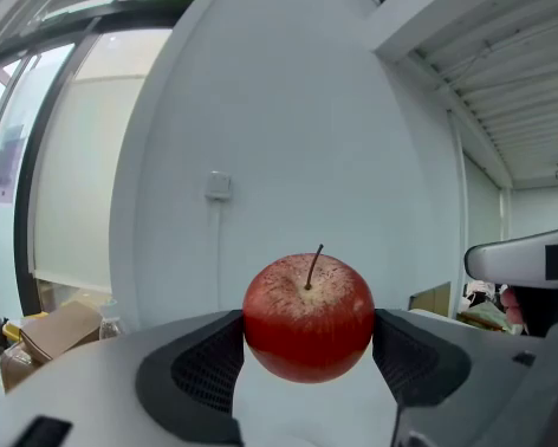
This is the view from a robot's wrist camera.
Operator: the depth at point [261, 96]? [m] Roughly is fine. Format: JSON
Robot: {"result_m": 0.64}
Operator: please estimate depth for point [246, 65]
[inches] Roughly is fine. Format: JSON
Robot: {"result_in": 24}
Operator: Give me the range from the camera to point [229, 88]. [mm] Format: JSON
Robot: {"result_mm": 607}
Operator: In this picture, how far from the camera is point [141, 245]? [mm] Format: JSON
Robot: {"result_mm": 530}
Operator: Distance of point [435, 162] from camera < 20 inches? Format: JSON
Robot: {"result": false}
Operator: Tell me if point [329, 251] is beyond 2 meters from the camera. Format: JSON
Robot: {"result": false}
